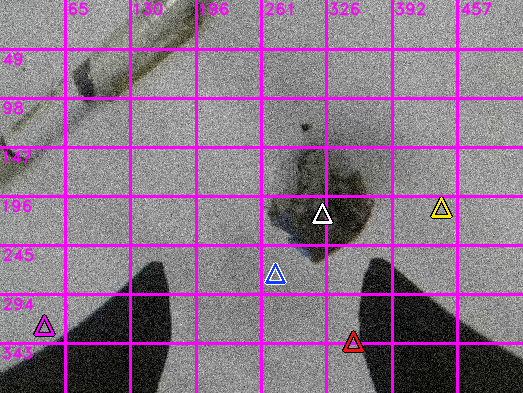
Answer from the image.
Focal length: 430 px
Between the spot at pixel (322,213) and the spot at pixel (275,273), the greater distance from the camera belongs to the spot at pixel (275,273).
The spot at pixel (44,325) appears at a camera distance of 18.5 cm.
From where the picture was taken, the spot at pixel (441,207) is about 16.5 cm away.
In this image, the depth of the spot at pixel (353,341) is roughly 18.6 cm.
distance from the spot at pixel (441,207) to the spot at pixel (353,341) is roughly 6.8 cm
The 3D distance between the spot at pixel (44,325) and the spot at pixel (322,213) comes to 12.9 cm.
